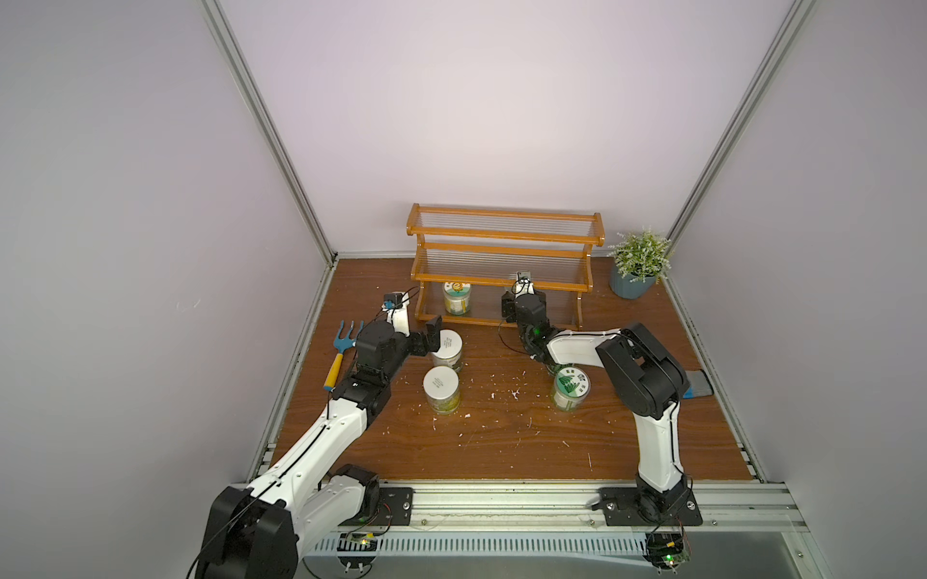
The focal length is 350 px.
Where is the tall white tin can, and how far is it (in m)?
(441, 383), 0.826 m
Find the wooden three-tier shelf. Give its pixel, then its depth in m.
(485, 252), 1.022 m
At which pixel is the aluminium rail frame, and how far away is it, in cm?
(489, 517), 74.2 cm
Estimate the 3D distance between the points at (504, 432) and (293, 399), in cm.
55.7
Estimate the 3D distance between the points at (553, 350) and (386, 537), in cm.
51.5
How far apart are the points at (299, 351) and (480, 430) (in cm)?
59.9
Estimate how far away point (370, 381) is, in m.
0.623
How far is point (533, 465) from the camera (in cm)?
80.7
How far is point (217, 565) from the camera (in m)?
0.400
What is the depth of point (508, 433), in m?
0.854
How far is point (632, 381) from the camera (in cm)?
53.3
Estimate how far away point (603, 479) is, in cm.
78.5
